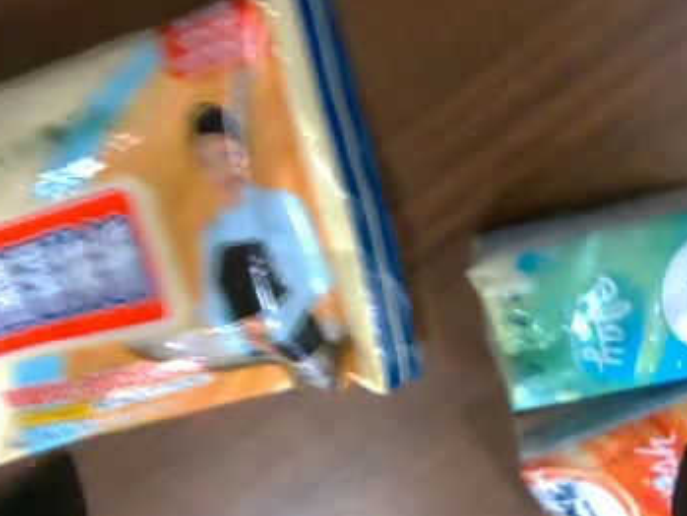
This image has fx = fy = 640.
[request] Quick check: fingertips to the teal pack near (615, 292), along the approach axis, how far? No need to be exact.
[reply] approximately 9 cm
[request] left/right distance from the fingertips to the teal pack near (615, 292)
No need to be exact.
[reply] 7 cm right
